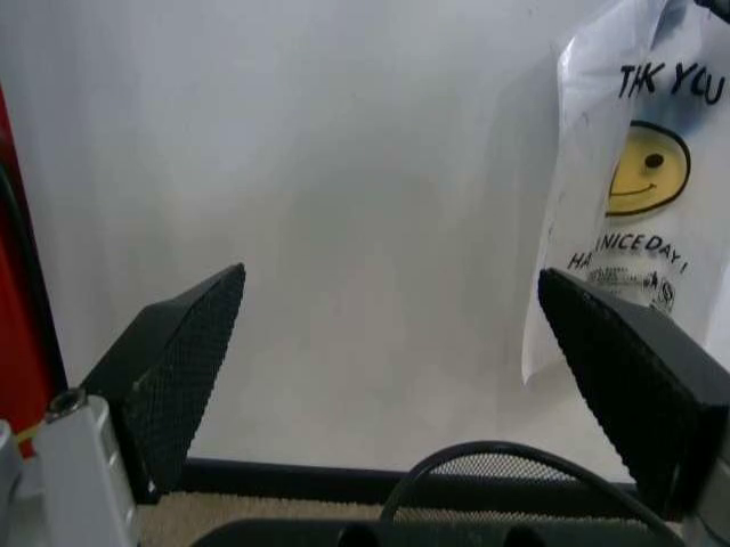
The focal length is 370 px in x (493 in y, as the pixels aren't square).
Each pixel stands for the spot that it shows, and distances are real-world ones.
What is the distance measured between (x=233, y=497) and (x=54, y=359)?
0.318 metres

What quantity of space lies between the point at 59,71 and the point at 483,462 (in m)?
0.706

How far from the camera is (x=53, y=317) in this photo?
540 mm

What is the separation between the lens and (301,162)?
1.551 ft

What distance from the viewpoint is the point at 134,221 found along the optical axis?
49.8 centimetres

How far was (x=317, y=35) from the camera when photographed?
1.428 feet

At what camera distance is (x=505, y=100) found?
1.474ft

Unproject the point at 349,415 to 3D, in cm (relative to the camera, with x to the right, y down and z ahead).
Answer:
(-2.1, 15.8, 56.6)

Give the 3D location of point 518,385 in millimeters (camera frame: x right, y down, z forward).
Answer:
(228, 120, 544)

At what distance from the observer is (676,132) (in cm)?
44.6

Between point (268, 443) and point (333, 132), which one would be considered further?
point (268, 443)

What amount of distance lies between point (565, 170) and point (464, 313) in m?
0.191

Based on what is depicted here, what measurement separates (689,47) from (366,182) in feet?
1.266

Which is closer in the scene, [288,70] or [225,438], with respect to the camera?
[288,70]

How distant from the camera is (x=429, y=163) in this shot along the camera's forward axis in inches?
18.48

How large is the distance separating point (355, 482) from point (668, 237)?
1.684 feet

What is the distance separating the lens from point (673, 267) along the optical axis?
19.38 inches

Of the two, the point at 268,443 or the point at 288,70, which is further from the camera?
the point at 268,443

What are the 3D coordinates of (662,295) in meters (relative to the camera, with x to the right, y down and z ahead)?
(0.406, 0.019, 0.500)

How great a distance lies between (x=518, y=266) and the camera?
0.499 metres

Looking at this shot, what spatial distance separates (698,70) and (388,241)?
388 mm
